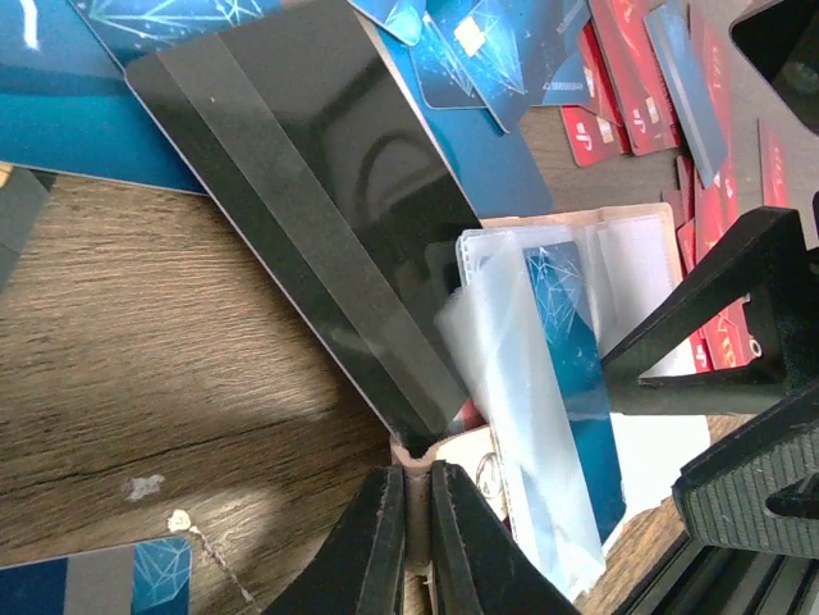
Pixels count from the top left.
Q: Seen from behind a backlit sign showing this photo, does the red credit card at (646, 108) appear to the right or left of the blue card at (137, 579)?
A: left
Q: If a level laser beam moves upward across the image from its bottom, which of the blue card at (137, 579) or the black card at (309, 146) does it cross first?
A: the blue card
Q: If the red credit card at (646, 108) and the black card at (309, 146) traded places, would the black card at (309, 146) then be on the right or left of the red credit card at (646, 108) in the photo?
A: right
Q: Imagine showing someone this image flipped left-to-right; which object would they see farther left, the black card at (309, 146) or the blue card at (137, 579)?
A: the black card
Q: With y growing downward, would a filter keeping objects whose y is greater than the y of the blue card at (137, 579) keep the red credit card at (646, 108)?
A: no
